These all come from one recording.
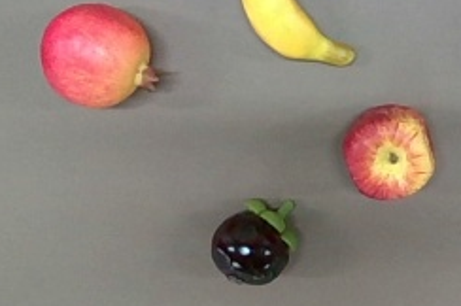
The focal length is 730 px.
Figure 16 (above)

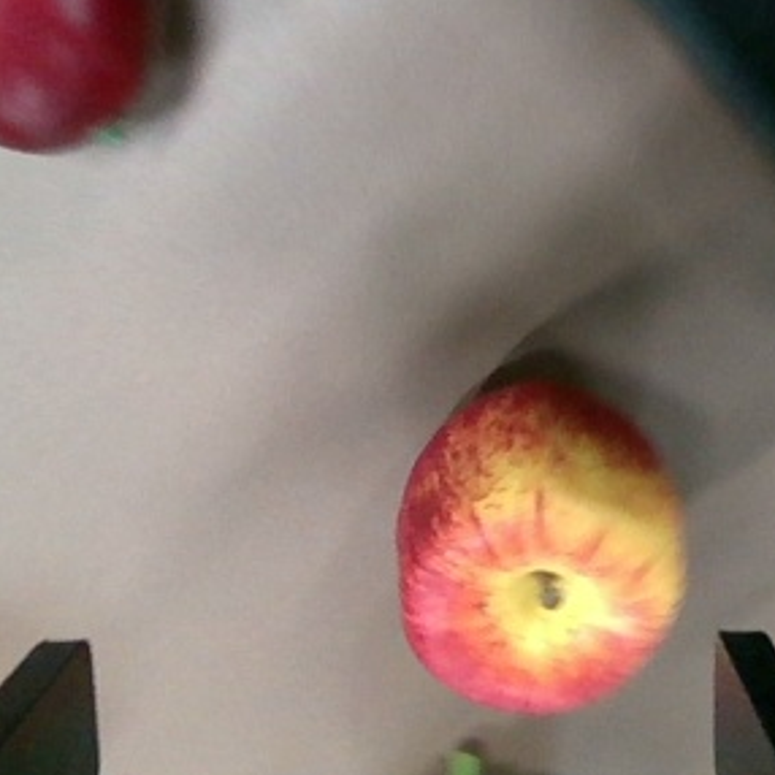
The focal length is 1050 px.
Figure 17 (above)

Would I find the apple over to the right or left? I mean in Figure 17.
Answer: right
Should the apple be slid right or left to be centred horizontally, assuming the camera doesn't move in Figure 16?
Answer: left
